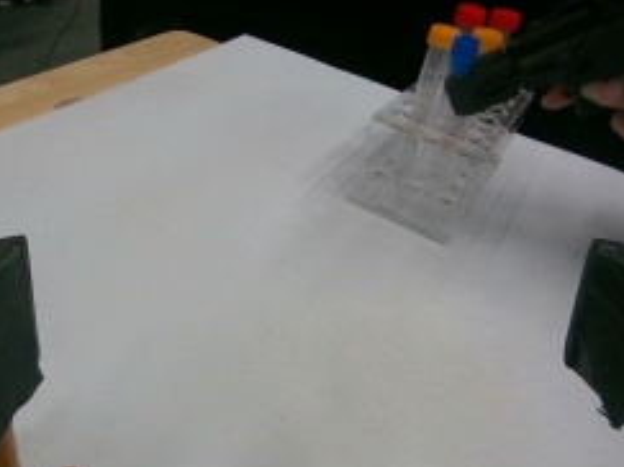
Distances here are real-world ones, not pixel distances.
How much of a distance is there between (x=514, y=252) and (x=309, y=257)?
6.13 inches

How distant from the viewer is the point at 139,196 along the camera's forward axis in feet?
1.246

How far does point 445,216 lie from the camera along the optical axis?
16.70 inches

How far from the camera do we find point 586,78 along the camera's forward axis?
12.85 inches

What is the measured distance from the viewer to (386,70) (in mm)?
1094

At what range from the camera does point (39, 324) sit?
27.6 cm

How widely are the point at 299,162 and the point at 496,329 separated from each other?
20.1 cm

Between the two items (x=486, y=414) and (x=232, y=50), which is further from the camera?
(x=232, y=50)

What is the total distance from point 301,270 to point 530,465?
0.161 meters

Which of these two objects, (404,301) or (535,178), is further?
(535,178)

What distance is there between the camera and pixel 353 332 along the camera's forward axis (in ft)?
1.052

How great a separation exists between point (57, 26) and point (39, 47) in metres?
0.240

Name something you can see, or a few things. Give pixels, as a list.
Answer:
- clear tube rack [435, 155]

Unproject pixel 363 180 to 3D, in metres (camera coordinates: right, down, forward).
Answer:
(0.039, -0.041, 0.445)

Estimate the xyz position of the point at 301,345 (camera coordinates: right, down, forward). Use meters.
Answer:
(-0.006, 0.061, 0.305)

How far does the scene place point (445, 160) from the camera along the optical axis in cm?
41.0

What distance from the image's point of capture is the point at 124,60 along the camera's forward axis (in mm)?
599

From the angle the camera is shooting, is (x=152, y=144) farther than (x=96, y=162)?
Yes
